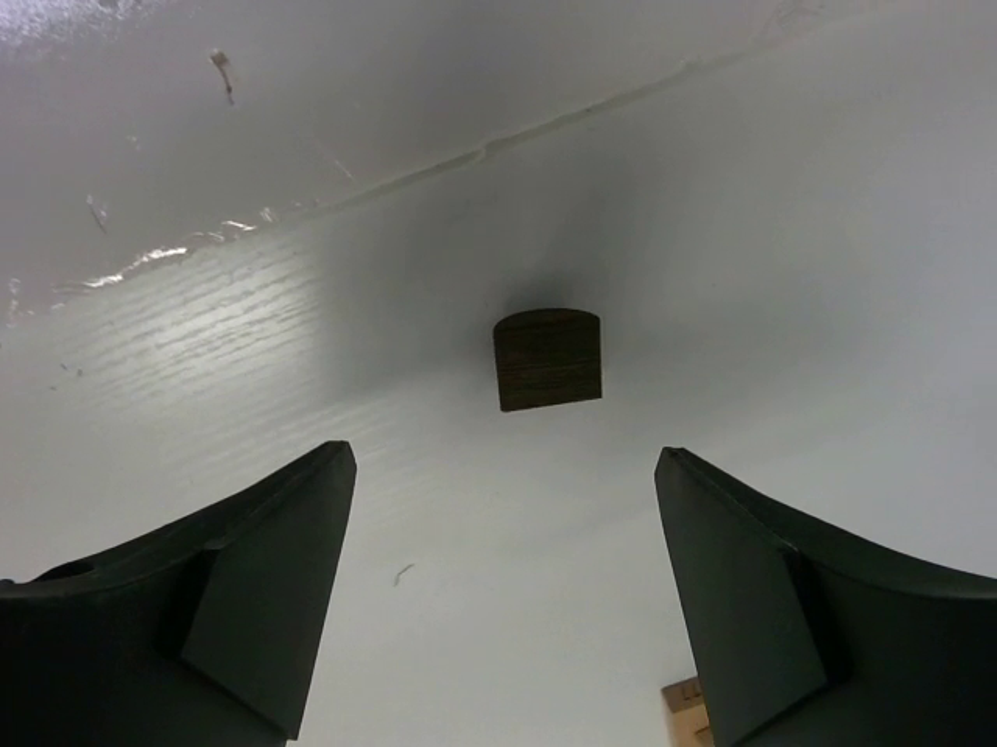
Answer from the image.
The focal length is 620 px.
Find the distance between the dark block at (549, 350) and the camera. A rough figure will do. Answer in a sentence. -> It's 8 inches away.
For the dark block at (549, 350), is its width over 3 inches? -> Nope.
